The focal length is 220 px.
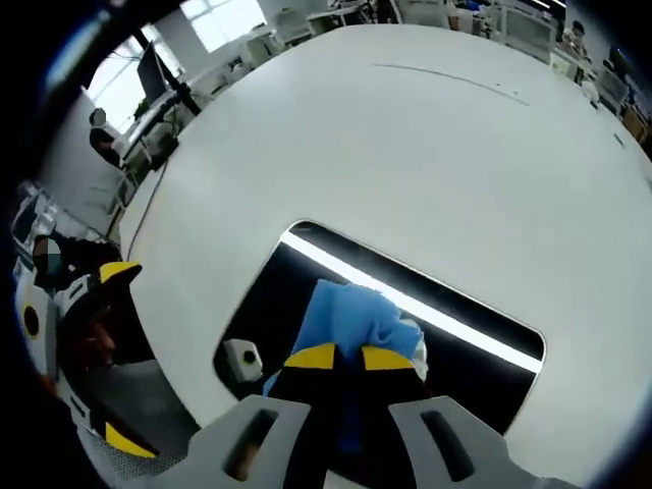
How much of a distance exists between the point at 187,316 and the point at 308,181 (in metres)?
0.190

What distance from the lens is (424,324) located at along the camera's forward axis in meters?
0.124

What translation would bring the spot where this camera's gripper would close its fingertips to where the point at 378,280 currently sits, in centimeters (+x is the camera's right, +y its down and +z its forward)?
(1.7, -3.3, 1.5)

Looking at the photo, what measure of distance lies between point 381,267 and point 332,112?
0.717 ft

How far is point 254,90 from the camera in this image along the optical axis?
377mm

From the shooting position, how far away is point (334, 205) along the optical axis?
18.3 centimetres

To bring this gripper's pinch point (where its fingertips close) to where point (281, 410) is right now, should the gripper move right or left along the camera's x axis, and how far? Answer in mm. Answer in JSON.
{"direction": "left", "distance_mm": 28}

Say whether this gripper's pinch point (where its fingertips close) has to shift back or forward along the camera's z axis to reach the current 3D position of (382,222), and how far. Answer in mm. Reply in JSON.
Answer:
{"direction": "forward", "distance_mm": 38}

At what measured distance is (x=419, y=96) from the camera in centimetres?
22.4

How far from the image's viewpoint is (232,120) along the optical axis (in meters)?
0.324

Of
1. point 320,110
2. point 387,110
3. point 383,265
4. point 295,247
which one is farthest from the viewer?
point 320,110

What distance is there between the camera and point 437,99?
0.706ft

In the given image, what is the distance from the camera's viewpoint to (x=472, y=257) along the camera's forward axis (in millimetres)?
137

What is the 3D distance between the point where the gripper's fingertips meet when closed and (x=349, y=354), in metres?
0.028

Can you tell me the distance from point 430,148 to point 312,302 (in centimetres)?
18.0

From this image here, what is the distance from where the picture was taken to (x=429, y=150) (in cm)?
18.3

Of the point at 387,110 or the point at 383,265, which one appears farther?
the point at 387,110

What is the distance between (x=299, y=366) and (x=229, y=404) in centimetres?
13.0

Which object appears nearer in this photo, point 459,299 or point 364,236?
point 459,299

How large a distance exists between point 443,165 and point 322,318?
16.8 centimetres

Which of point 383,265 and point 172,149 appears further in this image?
point 172,149

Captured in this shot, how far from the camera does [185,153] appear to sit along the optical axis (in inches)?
13.31

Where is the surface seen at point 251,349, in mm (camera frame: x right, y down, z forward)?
(-67, 81, 145)

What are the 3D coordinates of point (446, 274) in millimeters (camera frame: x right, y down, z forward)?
(78, 19, 137)

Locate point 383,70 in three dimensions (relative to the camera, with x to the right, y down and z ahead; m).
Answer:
(0.083, -0.311, 0.277)

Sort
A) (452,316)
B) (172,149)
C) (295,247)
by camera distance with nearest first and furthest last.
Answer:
(452,316) < (295,247) < (172,149)

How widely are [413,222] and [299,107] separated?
0.827 ft
